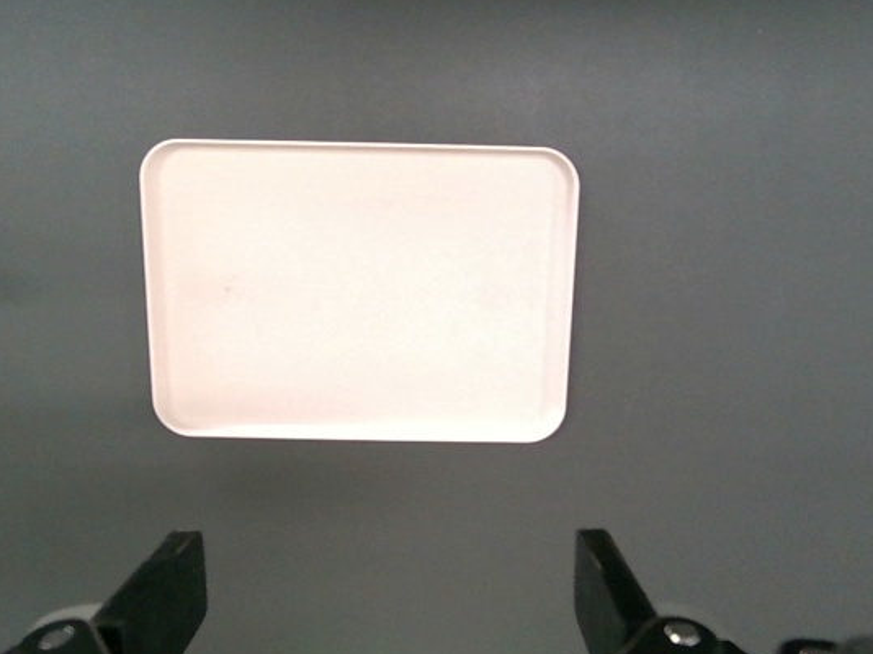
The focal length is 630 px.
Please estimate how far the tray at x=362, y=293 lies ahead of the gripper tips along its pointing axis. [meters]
0.412 m
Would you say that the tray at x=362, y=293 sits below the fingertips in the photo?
no
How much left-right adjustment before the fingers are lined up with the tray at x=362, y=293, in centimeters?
4.6 cm to the left
